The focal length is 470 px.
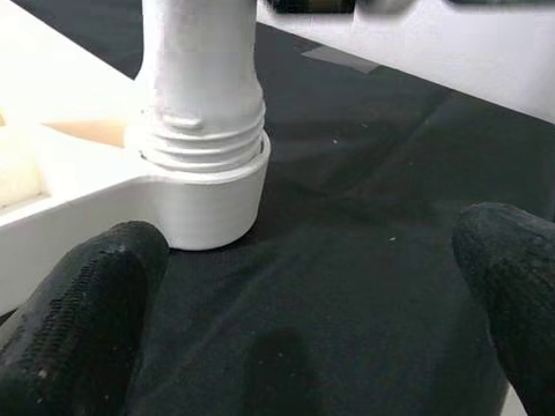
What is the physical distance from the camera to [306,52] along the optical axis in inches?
15.91

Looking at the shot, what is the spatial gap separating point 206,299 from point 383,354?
6.7 cm

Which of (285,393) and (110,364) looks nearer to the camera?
(110,364)

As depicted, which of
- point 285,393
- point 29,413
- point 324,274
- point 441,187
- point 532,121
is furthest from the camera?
point 532,121

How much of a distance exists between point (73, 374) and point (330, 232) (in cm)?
16.2

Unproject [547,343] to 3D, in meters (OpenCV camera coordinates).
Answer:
(0.040, 0.020, 0.069)

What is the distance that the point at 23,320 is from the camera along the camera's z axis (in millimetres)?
65

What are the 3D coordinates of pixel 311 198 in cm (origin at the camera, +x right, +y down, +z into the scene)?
(1.7, -0.5, 23.5)

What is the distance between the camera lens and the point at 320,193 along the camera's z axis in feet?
0.786

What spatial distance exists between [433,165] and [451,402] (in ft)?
0.501

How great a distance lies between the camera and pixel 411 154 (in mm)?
287

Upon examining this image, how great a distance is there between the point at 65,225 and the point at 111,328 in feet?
0.327

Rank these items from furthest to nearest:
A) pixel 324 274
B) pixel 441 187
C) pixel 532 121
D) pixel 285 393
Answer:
pixel 532 121
pixel 441 187
pixel 324 274
pixel 285 393

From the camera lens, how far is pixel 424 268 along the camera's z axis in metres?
0.206

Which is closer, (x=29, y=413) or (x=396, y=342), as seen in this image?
(x=29, y=413)

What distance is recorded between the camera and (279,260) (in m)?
0.197

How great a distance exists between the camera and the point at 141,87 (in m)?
0.164

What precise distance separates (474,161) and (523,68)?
12.6 centimetres

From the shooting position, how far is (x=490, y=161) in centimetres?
29.8

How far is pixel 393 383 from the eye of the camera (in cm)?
16.3

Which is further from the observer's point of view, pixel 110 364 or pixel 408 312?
pixel 408 312

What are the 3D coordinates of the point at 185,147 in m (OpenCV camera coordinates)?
(-0.032, -0.021, 0.163)

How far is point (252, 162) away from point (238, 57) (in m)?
0.043
